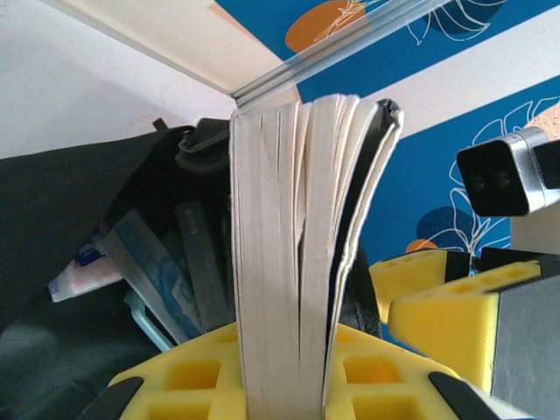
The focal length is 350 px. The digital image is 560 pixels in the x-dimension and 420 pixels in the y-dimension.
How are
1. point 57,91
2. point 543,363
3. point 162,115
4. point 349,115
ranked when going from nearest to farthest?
1. point 349,115
2. point 543,363
3. point 57,91
4. point 162,115

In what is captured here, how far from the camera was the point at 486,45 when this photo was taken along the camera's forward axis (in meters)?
0.618

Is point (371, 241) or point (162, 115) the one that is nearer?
point (162, 115)

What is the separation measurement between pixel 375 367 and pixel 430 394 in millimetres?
15

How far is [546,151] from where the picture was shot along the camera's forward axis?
162 millimetres

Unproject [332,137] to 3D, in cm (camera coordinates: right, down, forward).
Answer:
(0.8, -1.1, 5.4)

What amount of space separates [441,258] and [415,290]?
2.5 cm

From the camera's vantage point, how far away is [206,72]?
0.693 m

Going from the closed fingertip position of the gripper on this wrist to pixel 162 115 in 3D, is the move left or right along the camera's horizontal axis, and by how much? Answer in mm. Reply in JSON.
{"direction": "left", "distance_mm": 185}

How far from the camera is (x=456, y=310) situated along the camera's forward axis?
4.91 inches

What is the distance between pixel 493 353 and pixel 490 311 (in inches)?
0.56

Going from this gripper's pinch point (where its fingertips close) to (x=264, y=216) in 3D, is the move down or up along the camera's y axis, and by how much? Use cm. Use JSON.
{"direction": "up", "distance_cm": 3.4}

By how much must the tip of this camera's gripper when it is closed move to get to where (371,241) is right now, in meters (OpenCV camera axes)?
(0.185, 0.030, 0.612)

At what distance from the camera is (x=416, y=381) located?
2.39 inches

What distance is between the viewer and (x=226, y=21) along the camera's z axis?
0.573 metres

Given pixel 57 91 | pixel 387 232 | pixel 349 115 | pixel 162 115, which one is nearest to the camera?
pixel 349 115

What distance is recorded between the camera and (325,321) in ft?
0.182

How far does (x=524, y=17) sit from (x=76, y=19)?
71.0cm

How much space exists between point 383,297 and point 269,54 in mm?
636

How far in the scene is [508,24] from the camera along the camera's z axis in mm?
602

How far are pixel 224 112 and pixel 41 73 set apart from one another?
0.384 metres

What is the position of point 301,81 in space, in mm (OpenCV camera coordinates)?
(47, -287, 772)

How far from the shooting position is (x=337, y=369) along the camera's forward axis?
6.6cm

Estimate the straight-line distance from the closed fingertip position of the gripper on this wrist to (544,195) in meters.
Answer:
0.152

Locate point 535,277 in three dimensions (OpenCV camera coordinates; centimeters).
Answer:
(9.6, 2.6, 12.7)

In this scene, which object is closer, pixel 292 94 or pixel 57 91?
pixel 57 91

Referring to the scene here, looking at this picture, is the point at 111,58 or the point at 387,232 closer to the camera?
the point at 111,58
